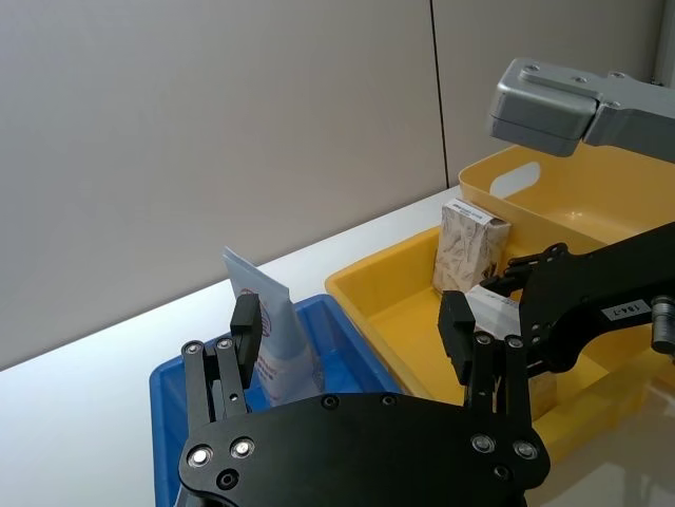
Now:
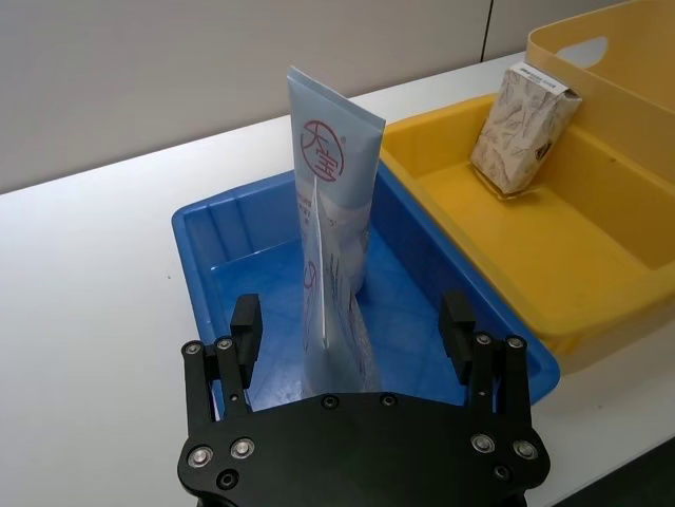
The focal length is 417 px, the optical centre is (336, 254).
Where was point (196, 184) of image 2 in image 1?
[187, 335]
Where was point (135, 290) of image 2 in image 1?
[121, 448]
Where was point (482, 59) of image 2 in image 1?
[448, 186]
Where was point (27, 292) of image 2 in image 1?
[24, 459]
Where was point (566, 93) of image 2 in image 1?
[493, 222]
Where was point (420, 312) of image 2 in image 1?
hidden
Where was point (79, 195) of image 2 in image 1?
[85, 357]
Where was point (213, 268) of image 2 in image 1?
hidden
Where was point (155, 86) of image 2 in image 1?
[153, 254]
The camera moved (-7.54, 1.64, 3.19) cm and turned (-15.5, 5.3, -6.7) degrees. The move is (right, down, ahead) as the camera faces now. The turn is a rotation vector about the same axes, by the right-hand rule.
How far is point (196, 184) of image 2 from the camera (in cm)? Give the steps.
In image 1: (187, 335)
Lens distortion: small
Without the rotation = (187, 335) rotated by (15.5, -5.3, 6.7) degrees = (141, 201)
Disparity in x = 141 - 196 = -55 px
Pixels from centre = 141 - 336 = -195 px
Depth = (focal length * move right - pixels from centre * move ahead) / disparity = (417 * (-7.54) - (-195) * 3.19) / (-55) = (-3144.18 - (-622.05)) / (-55) = -2522.13 / (-55) = 45.9 cm
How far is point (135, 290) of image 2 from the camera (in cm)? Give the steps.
In image 1: (121, 448)
Lens distortion: small
Without the rotation = (121, 448) rotated by (15.5, -5.3, 6.7) degrees = (74, 303)
Disparity in x = 74 - 135 = -61 px
Pixels from centre = 74 - 336 = -262 px
Depth = (focal length * move right - pixels from centre * move ahead) / disparity = (417 * (-7.54) - (-262) * 3.19) / (-61) = (-3144.18 - (-835.78)) / (-61) = -2308.4 / (-61) = 37.8 cm
